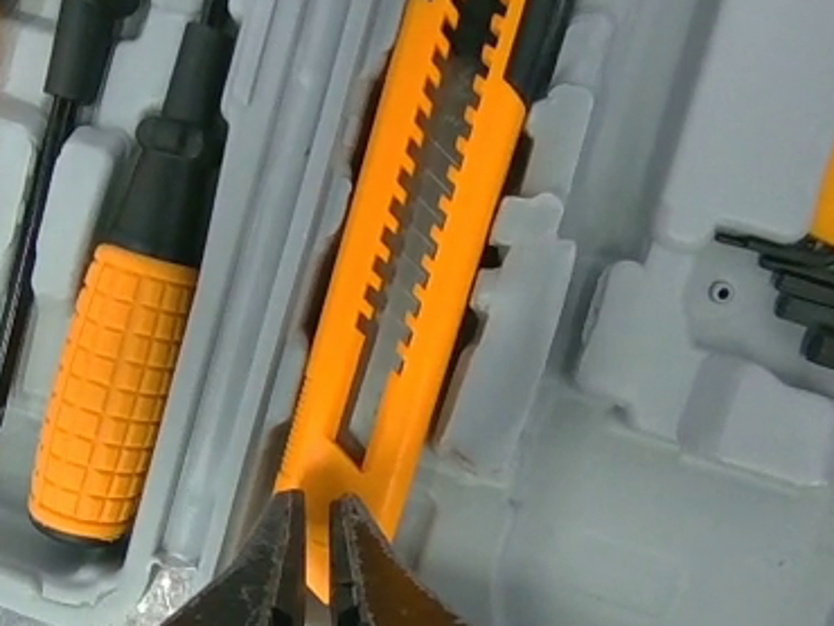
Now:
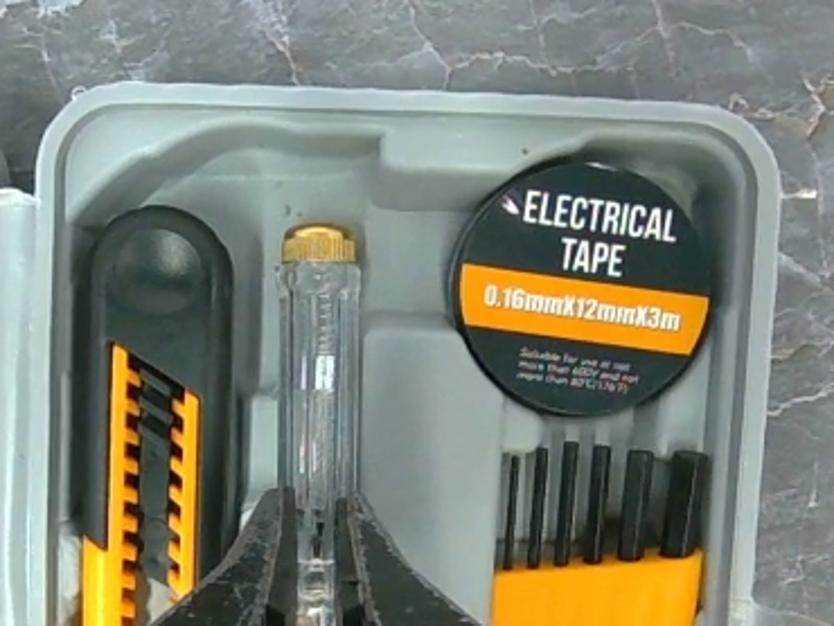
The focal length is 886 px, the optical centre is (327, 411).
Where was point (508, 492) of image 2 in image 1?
out of view
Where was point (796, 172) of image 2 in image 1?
out of view
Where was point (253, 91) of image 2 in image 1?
out of view
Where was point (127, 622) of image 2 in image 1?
[428, 87]
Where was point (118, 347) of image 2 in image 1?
out of view
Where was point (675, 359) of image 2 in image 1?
out of view
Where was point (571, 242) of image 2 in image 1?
out of view
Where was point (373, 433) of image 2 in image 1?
out of view
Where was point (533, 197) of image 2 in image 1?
out of view
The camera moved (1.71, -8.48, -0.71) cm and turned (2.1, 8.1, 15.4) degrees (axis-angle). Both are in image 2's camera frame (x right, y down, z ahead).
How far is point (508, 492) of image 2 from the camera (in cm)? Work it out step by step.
In image 1: out of view, so can't triangulate
Estimated depth ≈ 15.6 cm
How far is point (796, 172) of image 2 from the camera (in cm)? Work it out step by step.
In image 1: out of view, so can't triangulate
Estimated depth ≈ 16.4 cm
